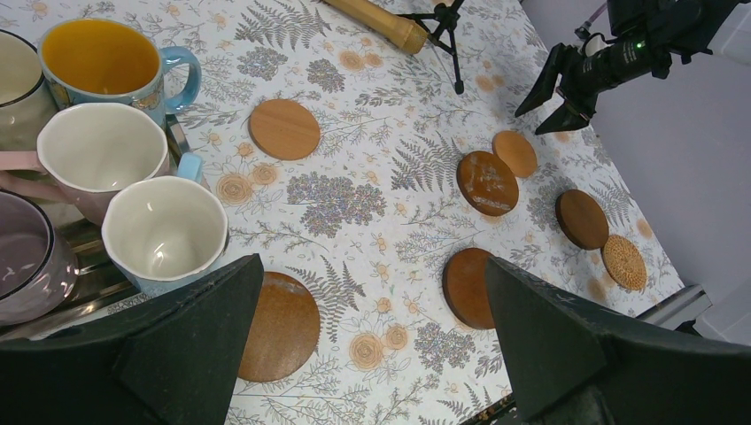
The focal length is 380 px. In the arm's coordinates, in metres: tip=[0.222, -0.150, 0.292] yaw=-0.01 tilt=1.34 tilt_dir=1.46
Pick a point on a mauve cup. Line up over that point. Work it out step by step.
Mauve cup: at (29, 243)
Spot straight below the gripper: (268, 347)
Gap right in the image ~ -0.219 m
Gap up in the image ~ 0.079 m
Image right, in the arm's axes = (cos(yaw), sin(yaw)) = (cos(-0.01), sin(-0.01)) = (1.000, -0.010)
Image up, in the arm's axes = (-sin(yaw), cos(yaw)) = (0.010, 1.000)
Move = gap right * image right + gap up * image up = -0.219 * (1.000, -0.010) + 0.079 * (0.010, 1.000) = (-0.218, 0.081) m
Goal = tip + move = (0.222, -0.150) + (-0.218, 0.081) = (0.004, -0.069) m
Length of the move = sqrt((-0.218)**2 + 0.081**2) = 0.233 m
Lined up to begin with (within 0.02 m)? 0.233 >= 0.02, so no
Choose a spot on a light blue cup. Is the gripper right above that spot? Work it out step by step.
Light blue cup: at (165, 236)
Spot straight below the gripper: (268, 347)
Gap right in the image ~ -0.105 m
Gap up in the image ~ 0.079 m
Image right, in the arm's axes = (cos(yaw), sin(yaw)) = (cos(-0.01), sin(-0.01)) = (1.000, -0.010)
Image up, in the arm's axes = (-sin(yaw), cos(yaw)) = (0.010, 1.000)
Move = gap right * image right + gap up * image up = -0.105 * (1.000, -0.010) + 0.079 * (0.010, 1.000) = (-0.104, 0.080) m
Goal = tip + move = (0.222, -0.150) + (-0.104, 0.080) = (0.118, -0.070) m
Length of the move = sqrt((-0.104)**2 + 0.080**2) = 0.131 m
Lined up (within 0.02 m)? 0.131 >= 0.02, so no
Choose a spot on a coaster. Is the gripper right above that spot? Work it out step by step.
Coaster: at (285, 328)
Spot straight below the gripper: (268, 347)
Gap right in the image ~ 0.015 m
Gap up in the image ~ 0.019 m
Image right, in the arm's axes = (cos(yaw), sin(yaw)) = (cos(-0.01), sin(-0.01)) = (1.000, -0.010)
Image up, in the arm's axes = (-sin(yaw), cos(yaw)) = (0.010, 1.000)
Move = gap right * image right + gap up * image up = 0.015 * (1.000, -0.010) + 0.019 * (0.010, 1.000) = (0.015, 0.019) m
Goal = tip + move = (0.222, -0.150) + (0.015, 0.019) = (0.237, -0.131) m
Length of the move = sqrt(0.015**2 + 0.019**2) = 0.024 m
Lined up (within 0.02 m)? 0.024 >= 0.02, so no
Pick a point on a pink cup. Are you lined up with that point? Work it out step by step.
Pink cup: at (100, 152)
Spot straight below the gripper: (268, 347)
Gap right in the image ~ -0.171 m
Gap up in the image ~ 0.147 m
Image right, in the arm's axes = (cos(yaw), sin(yaw)) = (cos(-0.01), sin(-0.01)) = (1.000, -0.010)
Image up, in the arm's axes = (-sin(yaw), cos(yaw)) = (0.010, 1.000)
Move = gap right * image right + gap up * image up = -0.171 * (1.000, -0.010) + 0.147 * (0.010, 1.000) = (-0.170, 0.149) m
Goal = tip + move = (0.222, -0.150) + (-0.170, 0.149) = (0.052, -0.001) m
Length of the move = sqrt((-0.170)**2 + 0.149**2) = 0.226 m
Lined up (within 0.02 m)? 0.226 >= 0.02, so no
